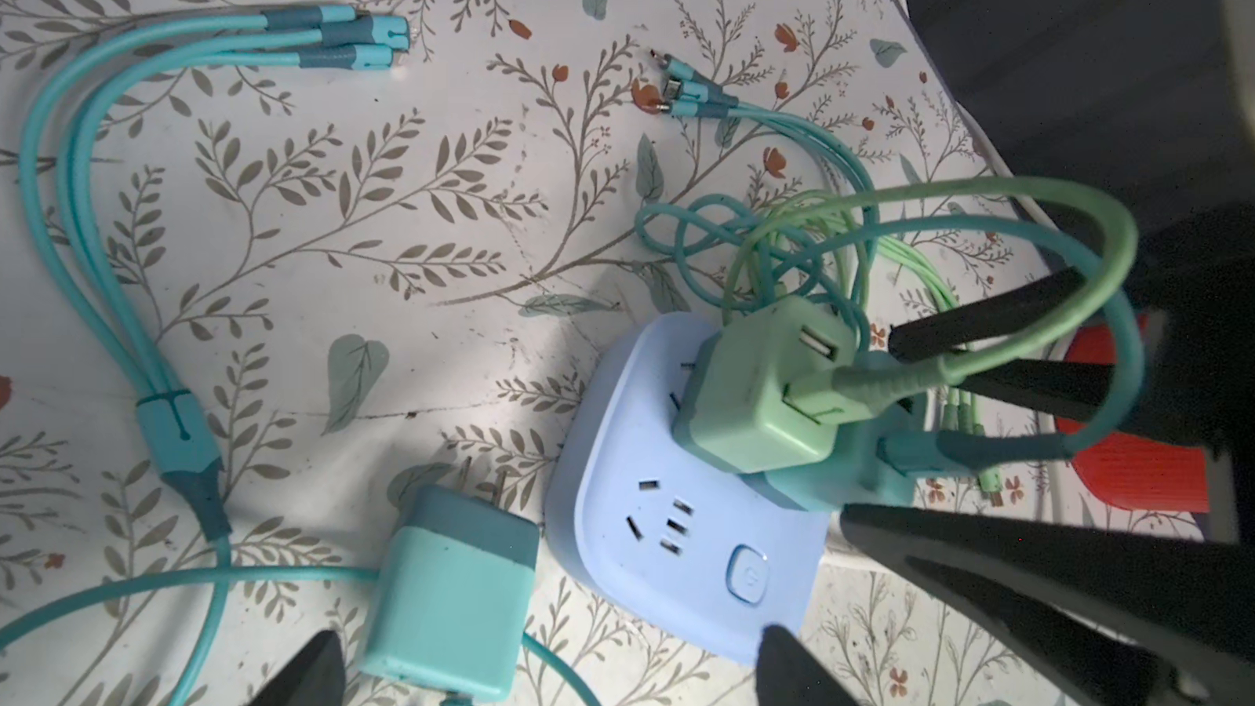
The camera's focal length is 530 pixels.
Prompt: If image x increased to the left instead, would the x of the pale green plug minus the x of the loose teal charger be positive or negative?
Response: negative

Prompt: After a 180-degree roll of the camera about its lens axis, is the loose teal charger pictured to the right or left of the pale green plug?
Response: right

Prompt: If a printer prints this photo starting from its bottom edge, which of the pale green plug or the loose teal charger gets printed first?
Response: the loose teal charger

